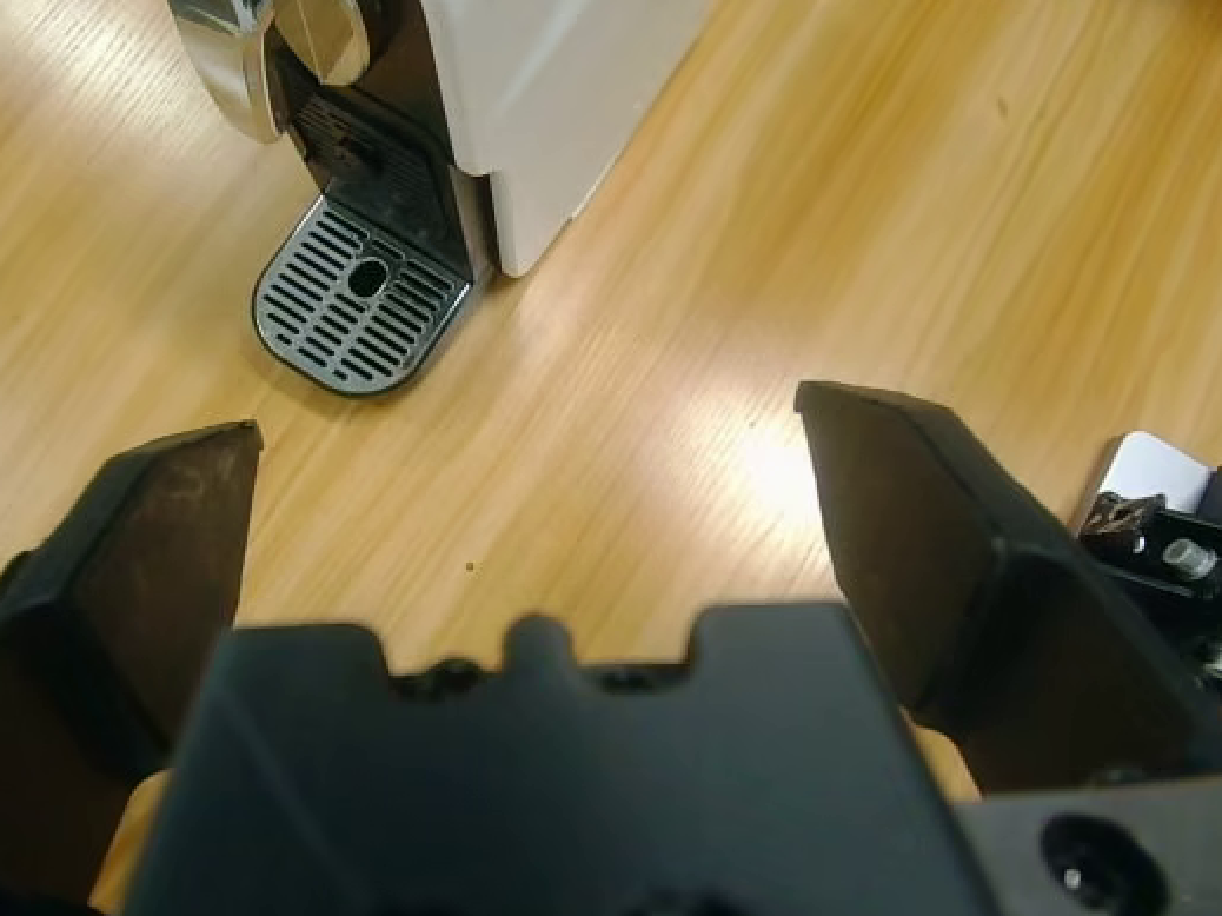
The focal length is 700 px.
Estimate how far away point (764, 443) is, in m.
0.324
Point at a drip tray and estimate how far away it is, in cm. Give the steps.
Pixel: (352, 309)
Opposite edges: (274, 260), (429, 353)
Apparent span = sqrt((429 - 274)^2 + (353 - 260)^2) = 181 px
Actual span: about 8.4 cm
Depth = focal length * actual span / apparent span = 700 * 8.4 / 181 = 32.5 cm
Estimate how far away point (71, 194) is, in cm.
35.3
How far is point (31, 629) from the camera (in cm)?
7.2
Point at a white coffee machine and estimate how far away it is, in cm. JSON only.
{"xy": [462, 34], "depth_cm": 17.4}
